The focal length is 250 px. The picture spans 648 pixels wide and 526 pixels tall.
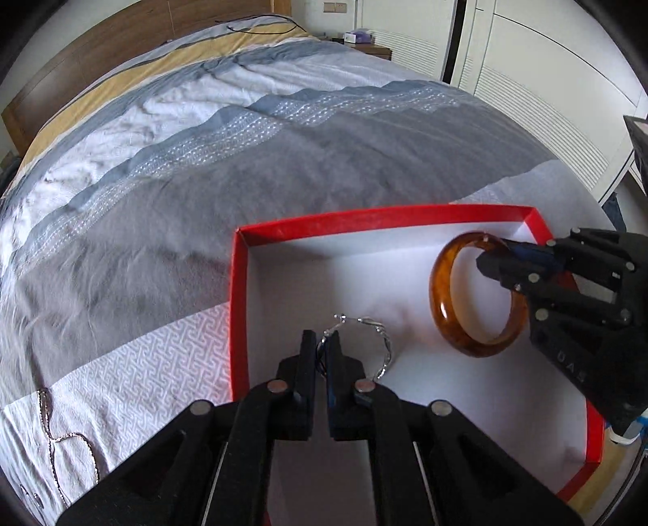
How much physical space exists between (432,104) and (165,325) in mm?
403

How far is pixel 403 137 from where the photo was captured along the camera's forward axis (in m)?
0.208

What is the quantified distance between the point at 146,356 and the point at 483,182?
0.288m

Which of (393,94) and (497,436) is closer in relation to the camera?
(497,436)

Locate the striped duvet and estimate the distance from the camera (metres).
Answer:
(202, 161), 0.200 metres

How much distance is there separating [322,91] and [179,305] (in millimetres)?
324

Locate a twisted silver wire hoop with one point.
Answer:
(380, 344)

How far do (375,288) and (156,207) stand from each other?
0.604 feet

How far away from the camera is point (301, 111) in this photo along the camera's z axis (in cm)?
23.6

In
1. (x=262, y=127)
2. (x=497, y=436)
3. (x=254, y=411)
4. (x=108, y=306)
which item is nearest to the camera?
(x=254, y=411)

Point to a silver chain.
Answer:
(52, 440)

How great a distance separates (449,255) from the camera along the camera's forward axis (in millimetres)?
126

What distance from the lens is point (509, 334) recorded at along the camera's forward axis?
0.112 metres

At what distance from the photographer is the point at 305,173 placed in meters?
0.179

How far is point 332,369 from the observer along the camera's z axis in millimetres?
88

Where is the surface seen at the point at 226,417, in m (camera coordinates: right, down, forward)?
(-0.030, 0.046, 0.065)

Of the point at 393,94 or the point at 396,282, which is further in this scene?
the point at 393,94

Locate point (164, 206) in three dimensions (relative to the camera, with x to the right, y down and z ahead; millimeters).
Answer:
(-129, -55, 171)

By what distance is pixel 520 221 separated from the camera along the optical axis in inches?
5.39

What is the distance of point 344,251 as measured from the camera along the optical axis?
138mm
